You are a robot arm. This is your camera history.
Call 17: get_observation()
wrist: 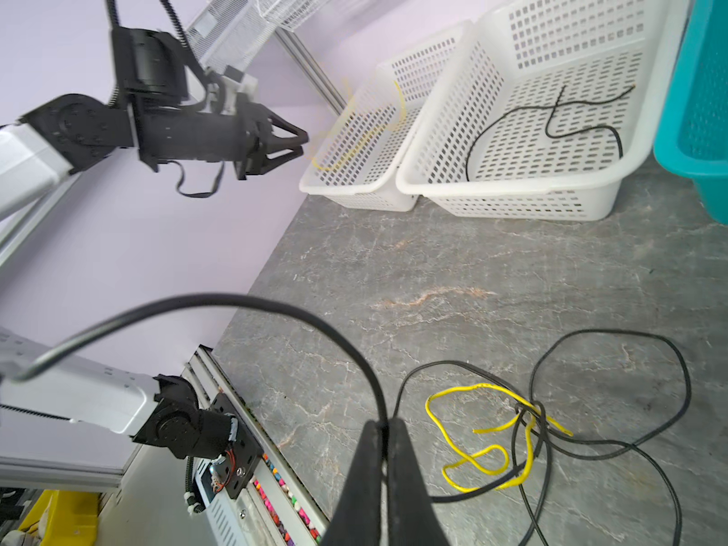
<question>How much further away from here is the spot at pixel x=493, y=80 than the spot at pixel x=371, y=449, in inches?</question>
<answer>16.2 inches.</answer>
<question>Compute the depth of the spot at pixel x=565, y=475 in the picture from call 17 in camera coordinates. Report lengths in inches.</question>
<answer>9.7 inches.</answer>
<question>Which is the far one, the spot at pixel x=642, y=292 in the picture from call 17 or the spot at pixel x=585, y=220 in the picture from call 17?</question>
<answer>The spot at pixel x=585, y=220 in the picture from call 17.</answer>
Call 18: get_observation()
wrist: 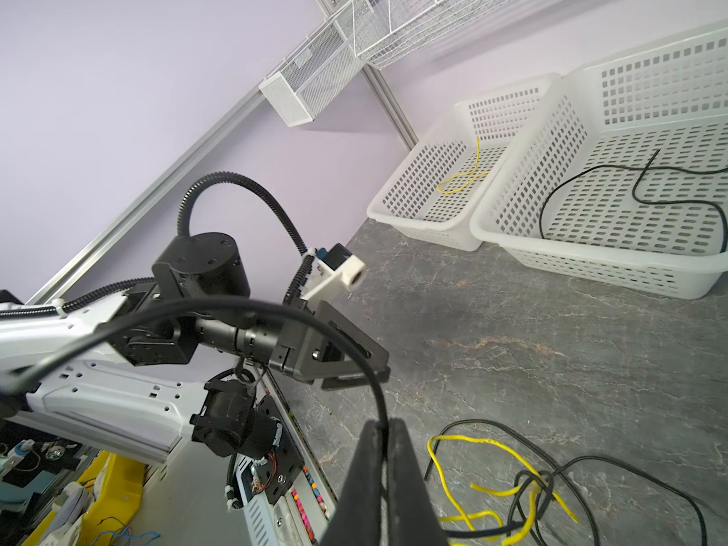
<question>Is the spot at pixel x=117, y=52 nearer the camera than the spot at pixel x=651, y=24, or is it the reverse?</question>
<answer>The spot at pixel x=651, y=24.</answer>
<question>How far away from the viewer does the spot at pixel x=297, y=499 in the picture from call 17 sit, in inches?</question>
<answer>16.0 inches.</answer>
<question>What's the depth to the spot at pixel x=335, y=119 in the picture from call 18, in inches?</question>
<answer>32.5 inches.</answer>
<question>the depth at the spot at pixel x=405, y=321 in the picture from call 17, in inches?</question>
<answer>16.6 inches.</answer>
